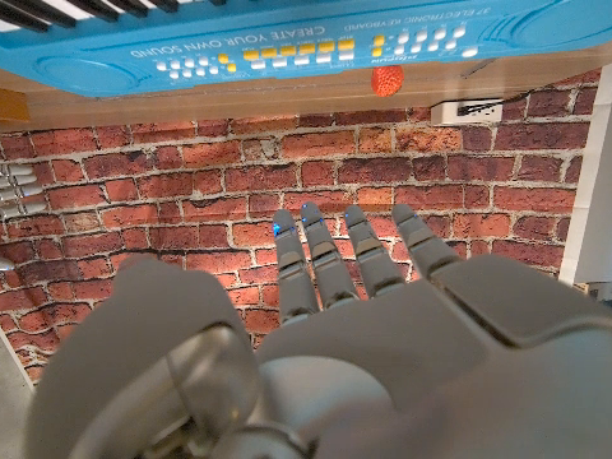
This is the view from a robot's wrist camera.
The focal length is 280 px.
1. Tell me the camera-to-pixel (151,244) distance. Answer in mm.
851 mm
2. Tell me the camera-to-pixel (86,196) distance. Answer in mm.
832 mm
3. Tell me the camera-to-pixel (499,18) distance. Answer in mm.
166 mm
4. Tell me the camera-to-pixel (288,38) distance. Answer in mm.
181 mm
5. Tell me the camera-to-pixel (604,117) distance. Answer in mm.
650 mm
